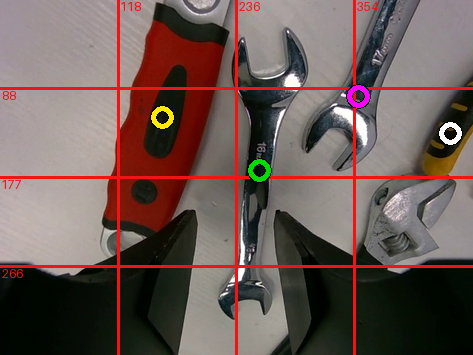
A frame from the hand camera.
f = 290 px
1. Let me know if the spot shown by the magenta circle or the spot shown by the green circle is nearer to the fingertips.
spot shown by the green circle
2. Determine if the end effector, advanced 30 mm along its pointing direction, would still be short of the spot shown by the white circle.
no
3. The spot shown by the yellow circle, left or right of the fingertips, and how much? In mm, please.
30 left
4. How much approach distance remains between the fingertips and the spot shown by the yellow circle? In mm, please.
16
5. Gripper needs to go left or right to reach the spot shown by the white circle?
right
